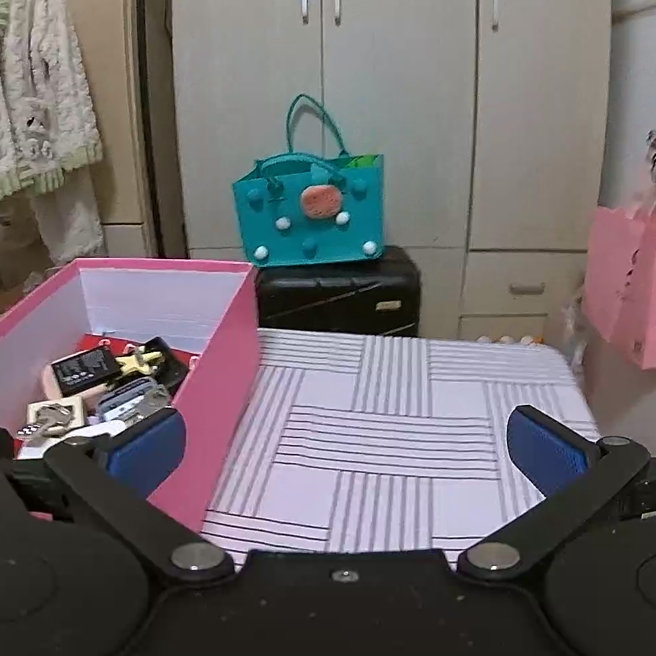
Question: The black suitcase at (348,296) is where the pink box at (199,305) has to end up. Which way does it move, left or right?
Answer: Right.

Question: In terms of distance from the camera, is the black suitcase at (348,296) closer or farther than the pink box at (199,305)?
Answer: Farther.

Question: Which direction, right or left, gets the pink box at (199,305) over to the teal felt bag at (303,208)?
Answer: Right.

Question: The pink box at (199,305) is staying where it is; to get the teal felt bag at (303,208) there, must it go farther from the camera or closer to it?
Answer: Closer.

